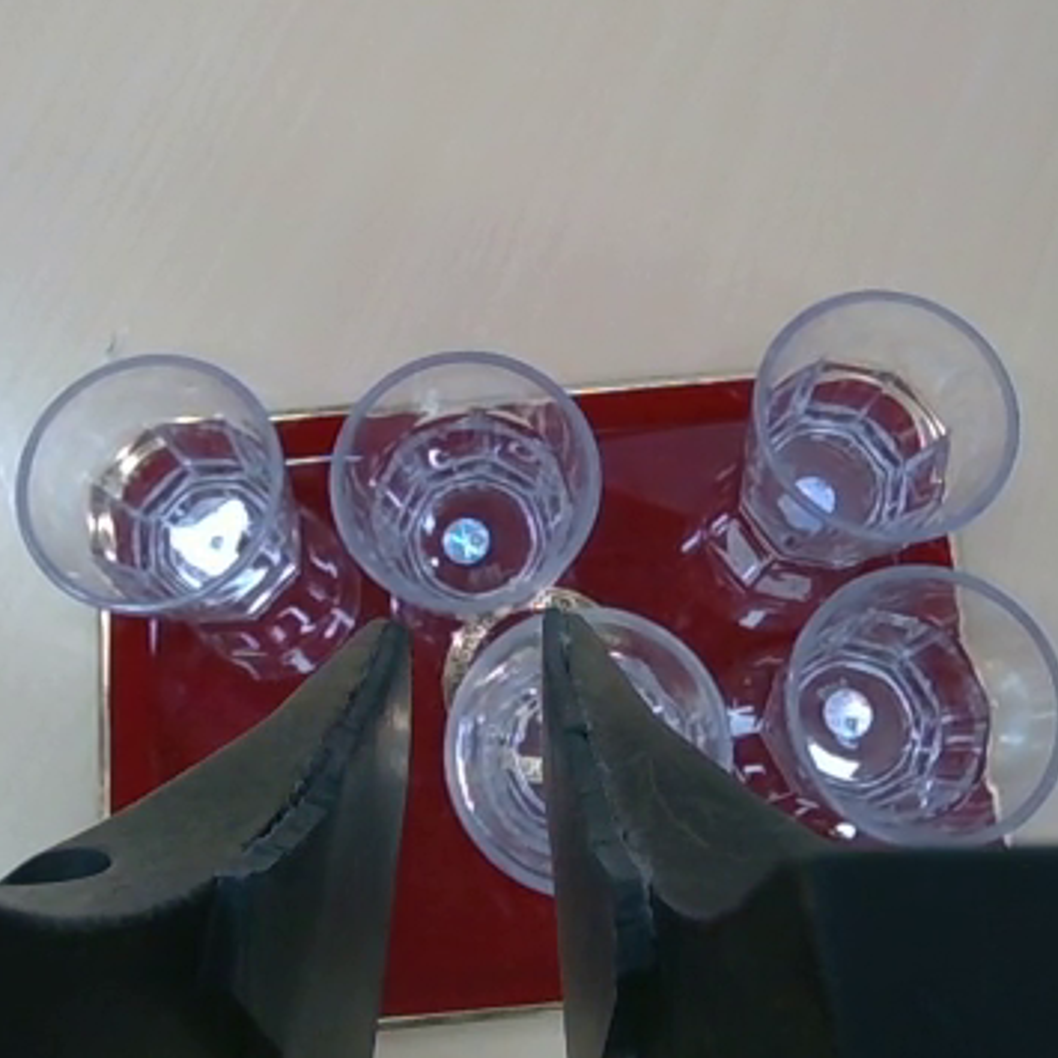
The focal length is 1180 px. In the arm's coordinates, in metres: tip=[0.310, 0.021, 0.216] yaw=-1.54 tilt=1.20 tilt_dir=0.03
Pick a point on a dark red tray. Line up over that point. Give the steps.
Dark red tray: pixel (472, 937)
Where the gripper would land: (501, 777)
Gap right in the picture ≈ -0.008 m
Gap up in the picture ≈ -0.042 m
Picture right, in the arm's axes = (cos(yaw), sin(yaw)) = (cos(-1.54), sin(-1.54)) = (0.031, -1.000)
Picture up, in the arm's axes = (-sin(yaw), cos(yaw)) = (1.000, 0.031)
Move = gap right · picture right + gap up · picture up = -0.008 · (0.031, -1.000) + (-0.042) · (1.000, 0.031) = (-0.042, 0.007) m
Target = tip + move = (0.310, 0.021) + (-0.042, 0.007) = (0.268, 0.028) m
Distance to move = √((-0.042)² + 0.007²) = 0.043 m
Already lined up (within 0.02 m)? 0.043 ≥ 0.02, so no
